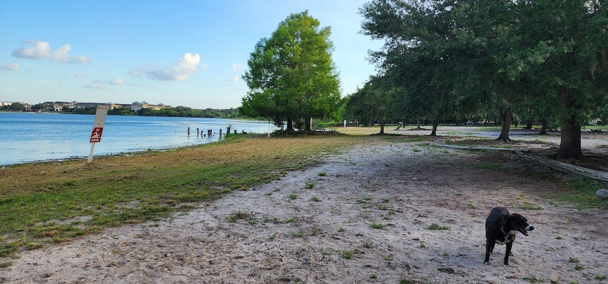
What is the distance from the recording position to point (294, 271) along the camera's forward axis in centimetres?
401

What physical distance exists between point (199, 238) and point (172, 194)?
131 inches

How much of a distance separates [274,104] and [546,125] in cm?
2848

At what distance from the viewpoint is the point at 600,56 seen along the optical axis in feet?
33.1

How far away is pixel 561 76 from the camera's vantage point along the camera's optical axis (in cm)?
952

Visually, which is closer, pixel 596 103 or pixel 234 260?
pixel 234 260

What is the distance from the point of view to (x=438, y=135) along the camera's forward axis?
33.0m

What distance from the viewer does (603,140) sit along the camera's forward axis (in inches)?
985

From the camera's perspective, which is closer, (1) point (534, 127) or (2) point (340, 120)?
(2) point (340, 120)

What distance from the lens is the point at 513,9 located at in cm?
1016

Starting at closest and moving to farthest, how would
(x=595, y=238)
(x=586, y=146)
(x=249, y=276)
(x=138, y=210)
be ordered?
(x=249, y=276), (x=595, y=238), (x=138, y=210), (x=586, y=146)

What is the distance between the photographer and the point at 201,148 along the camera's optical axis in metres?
22.9

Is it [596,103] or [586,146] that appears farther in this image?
[586,146]

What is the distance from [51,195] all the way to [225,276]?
6.19m

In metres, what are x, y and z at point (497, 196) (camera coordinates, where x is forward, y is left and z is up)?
(7.99, -4.50, -1.27)

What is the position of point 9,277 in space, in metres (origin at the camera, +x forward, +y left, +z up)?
(3.74, 3.21, -1.47)

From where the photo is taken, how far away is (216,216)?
629 cm

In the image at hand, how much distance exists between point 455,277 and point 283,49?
111 feet

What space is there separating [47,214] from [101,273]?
329cm

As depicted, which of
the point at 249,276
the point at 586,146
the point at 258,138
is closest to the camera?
the point at 249,276

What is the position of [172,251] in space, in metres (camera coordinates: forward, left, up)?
(4.59, 1.76, -1.46)

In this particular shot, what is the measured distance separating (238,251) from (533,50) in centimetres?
854

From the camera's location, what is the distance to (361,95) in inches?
1467
